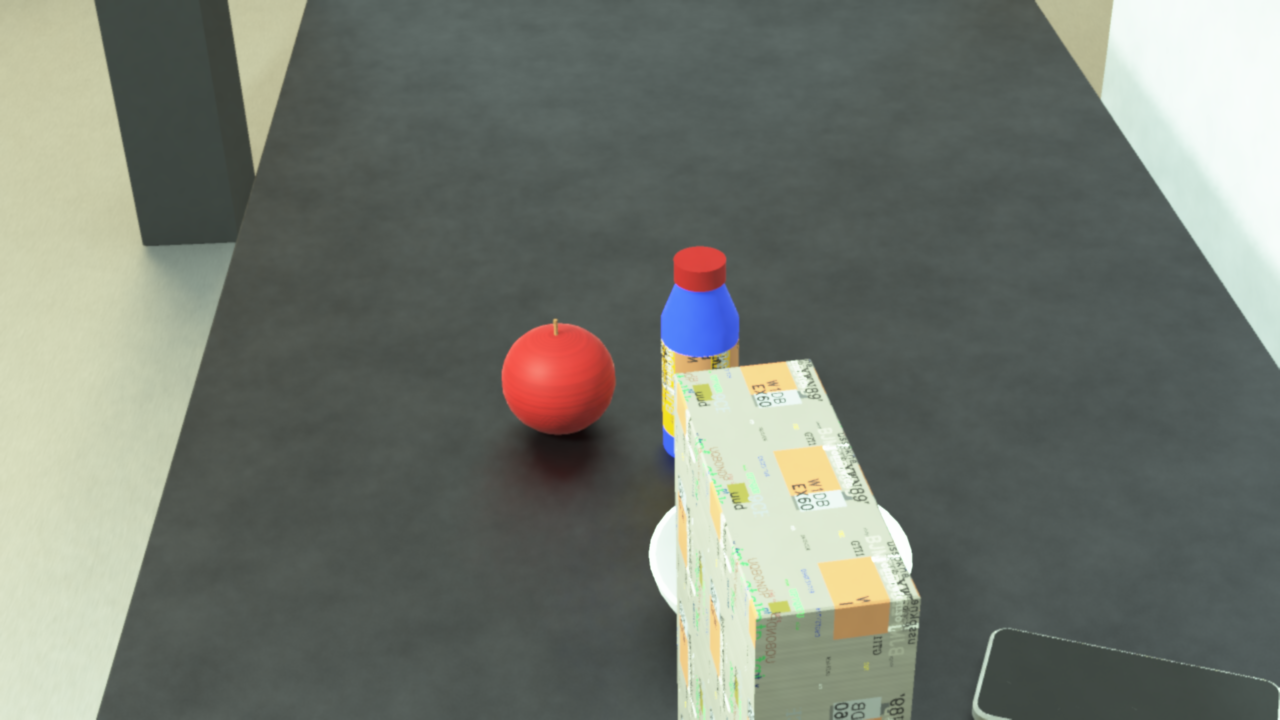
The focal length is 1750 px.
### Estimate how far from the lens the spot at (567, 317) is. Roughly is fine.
Approximately 1199 mm.

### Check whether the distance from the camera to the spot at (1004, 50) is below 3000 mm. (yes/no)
Yes.

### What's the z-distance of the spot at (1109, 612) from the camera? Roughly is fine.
Approximately 932 mm.

